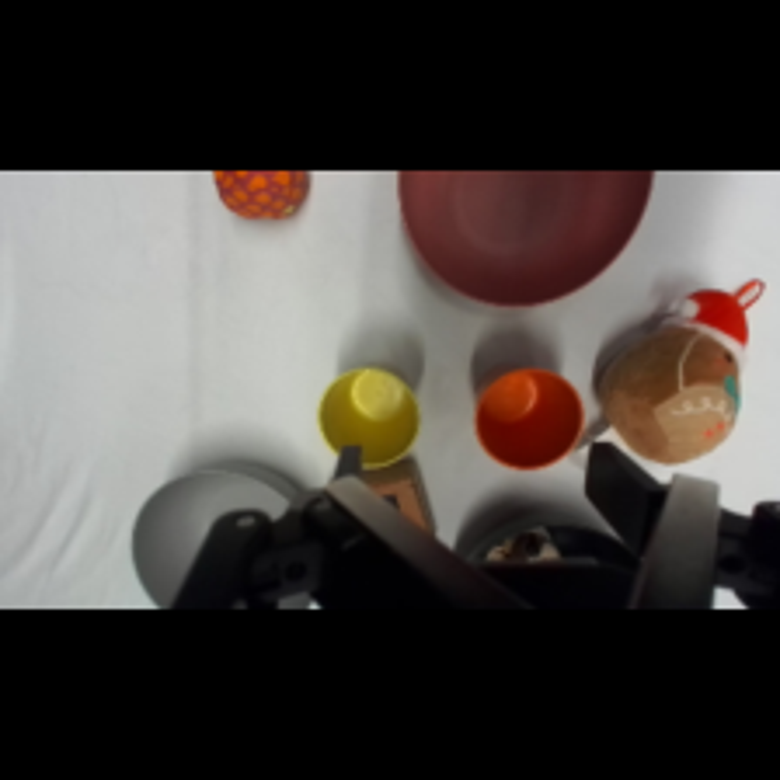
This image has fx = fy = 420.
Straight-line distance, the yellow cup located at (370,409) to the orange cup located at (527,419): 14.3 cm.
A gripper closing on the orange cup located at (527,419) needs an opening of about 8.6 cm.
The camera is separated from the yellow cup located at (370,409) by 39.5 cm.
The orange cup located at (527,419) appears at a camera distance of 38.1 cm.
